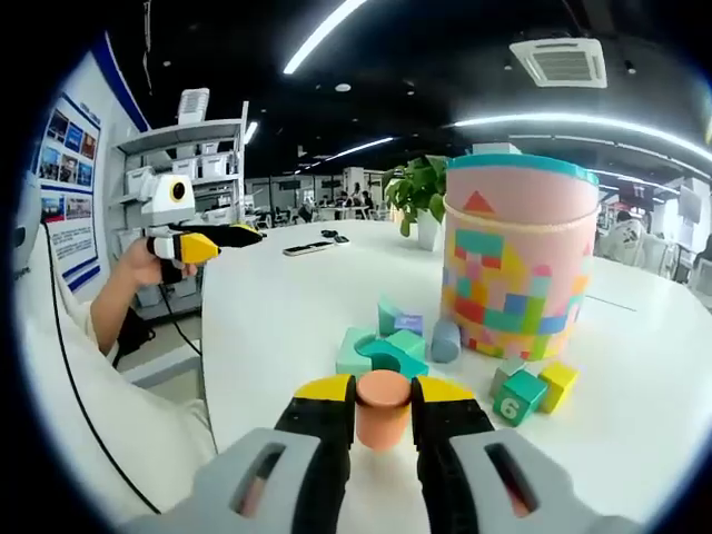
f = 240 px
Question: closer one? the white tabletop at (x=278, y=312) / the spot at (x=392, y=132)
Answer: The white tabletop at (x=278, y=312).

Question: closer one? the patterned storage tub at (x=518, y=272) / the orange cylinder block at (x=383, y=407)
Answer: The orange cylinder block.

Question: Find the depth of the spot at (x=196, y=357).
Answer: 29.6 cm.

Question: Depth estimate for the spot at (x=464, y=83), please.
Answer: 219.8 cm.

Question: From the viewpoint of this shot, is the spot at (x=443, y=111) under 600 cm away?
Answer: Yes.

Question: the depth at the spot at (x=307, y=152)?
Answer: 532.2 cm.

